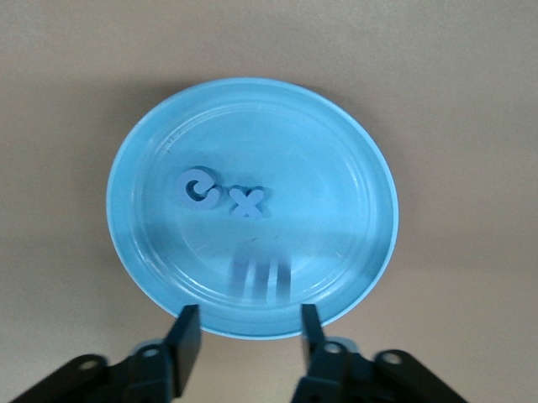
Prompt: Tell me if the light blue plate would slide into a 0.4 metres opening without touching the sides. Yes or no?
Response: yes

